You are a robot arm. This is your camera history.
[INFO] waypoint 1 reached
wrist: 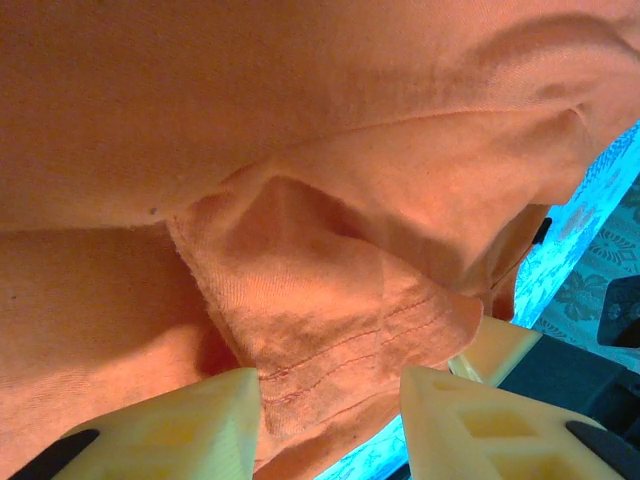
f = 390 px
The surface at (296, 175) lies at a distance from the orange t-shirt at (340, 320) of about five centimetres.
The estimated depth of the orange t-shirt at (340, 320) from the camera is eleven centimetres.
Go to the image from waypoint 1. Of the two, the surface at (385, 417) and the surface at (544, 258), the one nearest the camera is the surface at (385, 417).
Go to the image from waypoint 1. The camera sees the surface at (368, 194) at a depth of eleven centimetres.
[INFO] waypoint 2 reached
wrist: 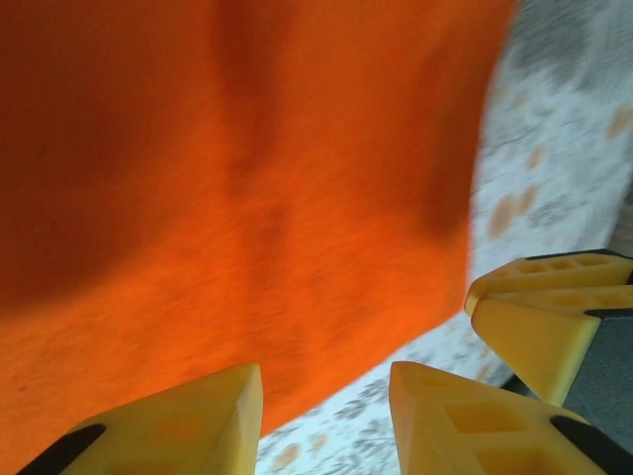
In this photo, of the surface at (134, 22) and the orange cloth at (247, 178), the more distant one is the orange cloth at (247, 178).
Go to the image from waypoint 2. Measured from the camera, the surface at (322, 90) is fourteen centimetres away.
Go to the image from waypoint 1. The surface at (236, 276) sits eight centimetres from the camera.
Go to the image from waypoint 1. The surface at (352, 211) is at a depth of ten centimetres.
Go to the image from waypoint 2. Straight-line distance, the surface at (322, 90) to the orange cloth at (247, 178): four centimetres.
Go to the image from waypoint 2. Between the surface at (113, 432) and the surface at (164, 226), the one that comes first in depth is the surface at (113, 432).
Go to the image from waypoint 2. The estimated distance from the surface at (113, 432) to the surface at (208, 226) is eight centimetres.
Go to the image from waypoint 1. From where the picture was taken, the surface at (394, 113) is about ten centimetres away.
